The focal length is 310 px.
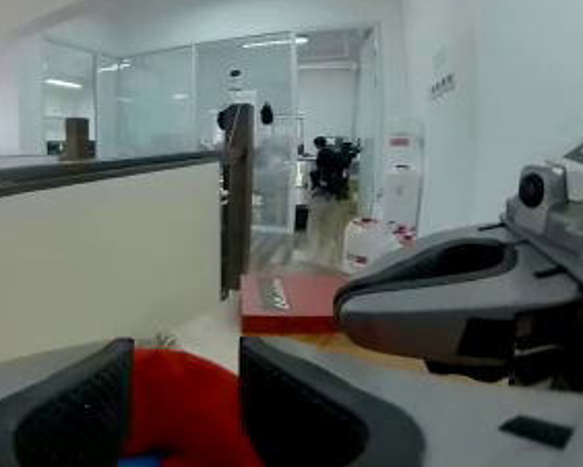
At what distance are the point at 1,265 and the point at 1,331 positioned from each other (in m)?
0.106

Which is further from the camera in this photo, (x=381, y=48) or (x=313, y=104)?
(x=313, y=104)

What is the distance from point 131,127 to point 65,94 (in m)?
1.063

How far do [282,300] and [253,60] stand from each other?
3.516 meters

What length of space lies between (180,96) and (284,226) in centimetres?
213.7

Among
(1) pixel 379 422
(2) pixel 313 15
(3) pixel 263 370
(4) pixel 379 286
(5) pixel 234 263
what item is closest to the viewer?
(1) pixel 379 422

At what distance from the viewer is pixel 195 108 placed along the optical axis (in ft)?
11.792

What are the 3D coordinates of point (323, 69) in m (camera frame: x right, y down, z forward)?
(0.575, -2.361, 4.316)

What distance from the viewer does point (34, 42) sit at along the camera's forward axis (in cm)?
203.2

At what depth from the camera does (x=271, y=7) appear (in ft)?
10.036

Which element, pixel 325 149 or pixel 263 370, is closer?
pixel 263 370

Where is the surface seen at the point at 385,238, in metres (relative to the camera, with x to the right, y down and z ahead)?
(0.653, 0.041, 2.267)

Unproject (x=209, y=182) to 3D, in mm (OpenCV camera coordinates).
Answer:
(-287, -181, 1084)

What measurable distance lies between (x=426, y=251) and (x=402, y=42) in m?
3.688

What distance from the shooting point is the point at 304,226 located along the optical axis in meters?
4.087

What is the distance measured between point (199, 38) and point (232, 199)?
2.789 metres

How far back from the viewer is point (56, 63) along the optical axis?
2.589 meters

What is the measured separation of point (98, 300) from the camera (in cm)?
55.7

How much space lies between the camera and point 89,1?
5.031 ft

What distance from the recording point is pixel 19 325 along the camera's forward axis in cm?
36.3

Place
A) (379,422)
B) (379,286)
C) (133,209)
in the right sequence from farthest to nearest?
(133,209) > (379,286) > (379,422)

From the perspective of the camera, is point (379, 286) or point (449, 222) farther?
point (449, 222)

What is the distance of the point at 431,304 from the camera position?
134 millimetres
